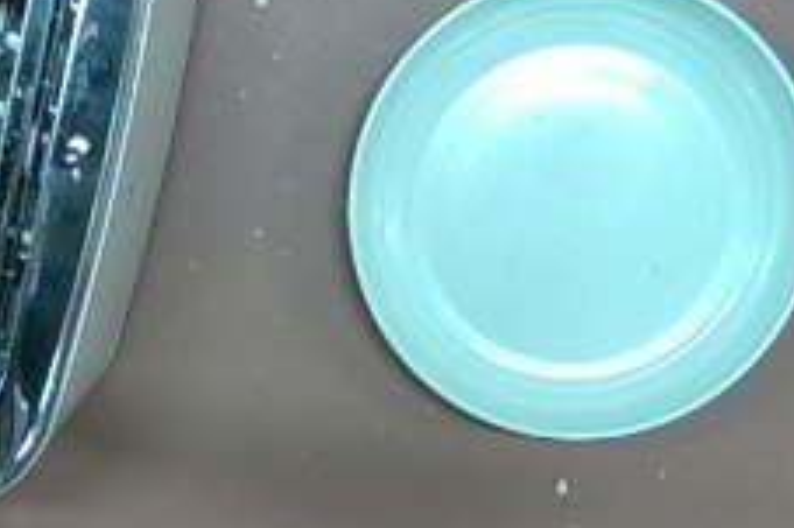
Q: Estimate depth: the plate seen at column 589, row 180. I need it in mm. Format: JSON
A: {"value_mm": 585}
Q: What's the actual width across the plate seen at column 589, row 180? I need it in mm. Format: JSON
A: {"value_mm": 199}
